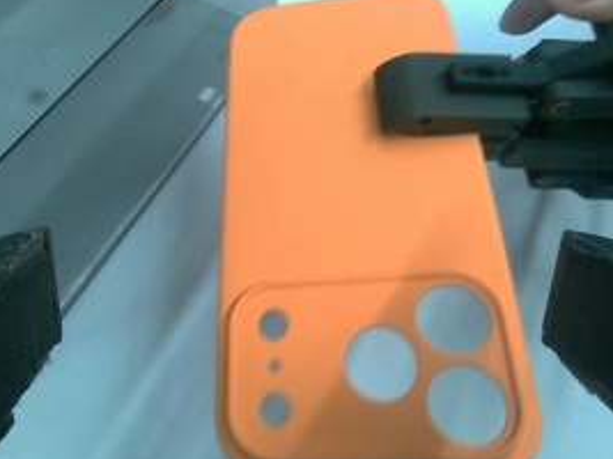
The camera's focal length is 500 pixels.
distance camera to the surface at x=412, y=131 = 0.143 meters
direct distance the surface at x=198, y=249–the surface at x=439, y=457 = 0.138 meters
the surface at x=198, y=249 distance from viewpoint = 0.219 meters
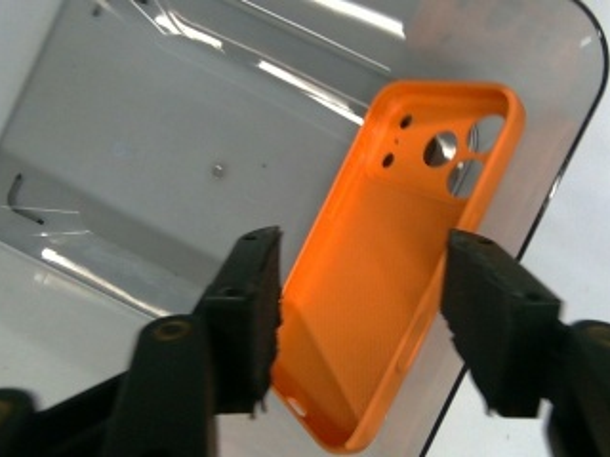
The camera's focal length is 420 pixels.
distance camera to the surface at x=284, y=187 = 0.211 meters
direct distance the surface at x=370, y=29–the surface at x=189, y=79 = 0.095 meters
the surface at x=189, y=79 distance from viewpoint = 0.214 meters
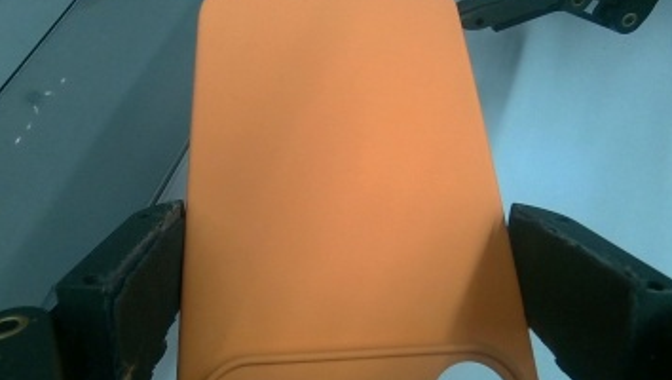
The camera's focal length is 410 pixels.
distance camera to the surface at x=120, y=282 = 0.062 meters
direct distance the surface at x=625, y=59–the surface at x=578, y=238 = 0.217 meters
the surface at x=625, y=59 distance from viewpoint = 0.242 meters
